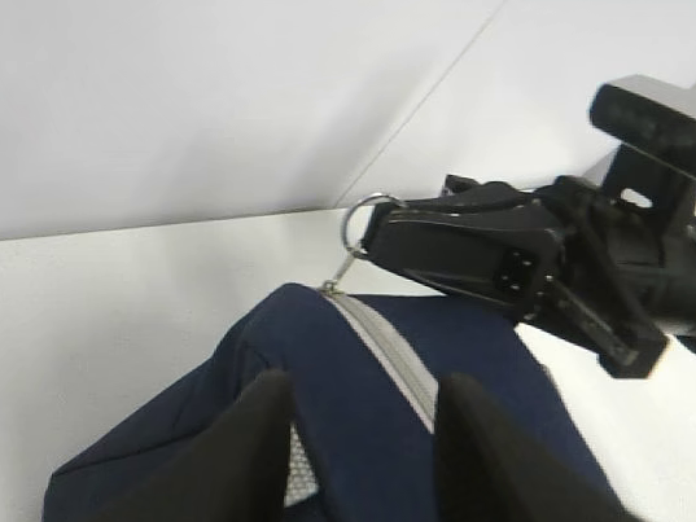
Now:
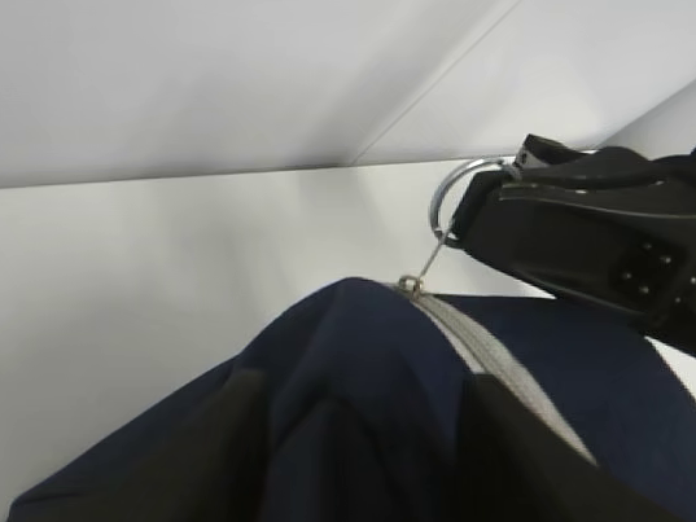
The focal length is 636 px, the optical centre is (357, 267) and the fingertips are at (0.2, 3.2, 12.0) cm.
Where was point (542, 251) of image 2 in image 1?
[434, 255]
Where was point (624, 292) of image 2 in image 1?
[501, 289]
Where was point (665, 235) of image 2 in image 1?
[520, 244]
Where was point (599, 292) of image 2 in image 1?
[480, 289]
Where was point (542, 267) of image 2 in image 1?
[434, 272]
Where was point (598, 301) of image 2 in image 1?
[477, 296]
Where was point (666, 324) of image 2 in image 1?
[540, 313]
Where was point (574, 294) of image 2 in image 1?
[459, 291]
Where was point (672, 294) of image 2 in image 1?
[534, 289]
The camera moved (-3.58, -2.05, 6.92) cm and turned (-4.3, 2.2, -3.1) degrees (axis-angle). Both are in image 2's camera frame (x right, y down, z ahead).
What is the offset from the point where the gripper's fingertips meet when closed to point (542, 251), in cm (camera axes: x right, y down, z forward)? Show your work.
In image 1: (434, 255)
Lens distortion: small
With the camera's turn undone = (434, 255) rotated by (4.3, -2.2, 3.1) degrees = (411, 211)
Shift in x = 411 - 542 = -131 px
Pixels from centre = 411 - 357 = 54 px
Depth = (focal length * move right - pixels from centre * move ahead) / shift = (636 * (-3.58) - 54 * 6.92) / (-131) = (-2276.88 - 373.68) / (-131) = -2650.56 / (-131) = 20.2 cm
Right of the camera = (x - centre x) * depth / focal length = (542 - 357) * 20.2 / 636 = 5.9 cm
Down from the camera = (y - centre y) * depth / focal length = (251 - 267) * 20.2 / 636 = -0.5 cm
Offset = (right, down, depth) - fingertips = (5.9, -0.5, 20.2) - (0.2, 3.2, 12.0) = (5.7, -3.7, 8.2) cm
Between the fingers? no
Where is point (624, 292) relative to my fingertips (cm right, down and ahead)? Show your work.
In image 1: (501, 289)
Lens distortion: small
With the camera's turn undone = (501, 289) rotated by (4.3, -2.2, 3.1) degrees = (475, 248)
Shift in x = 475 - 624 = -149 px
Pixels from centre = 475 - 357 = 118 px
Depth = (focal length * move right - pixels from centre * move ahead) / shift = (636 * (-3.58) - 118 * 6.92) / (-149) = (-2276.88 - 816.56) / (-149) = -3093.44 / (-149) = 20.8 cm
Right of the camera = (x - centre x) * depth / focal length = (624 - 357) * 20.8 / 636 = 8.7 cm
Down from the camera = (y - centre y) * depth / focal length = (292 - 267) * 20.8 / 636 = 0.8 cm
Offset = (right, down, depth) - fingertips = (8.7, 0.8, 20.8) - (0.2, 3.2, 12.0) = (8.5, -2.4, 8.8) cm
Between the fingers? no
